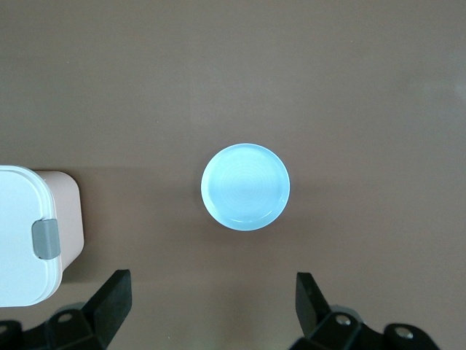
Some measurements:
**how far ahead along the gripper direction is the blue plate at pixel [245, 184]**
~442 mm

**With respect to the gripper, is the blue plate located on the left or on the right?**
right

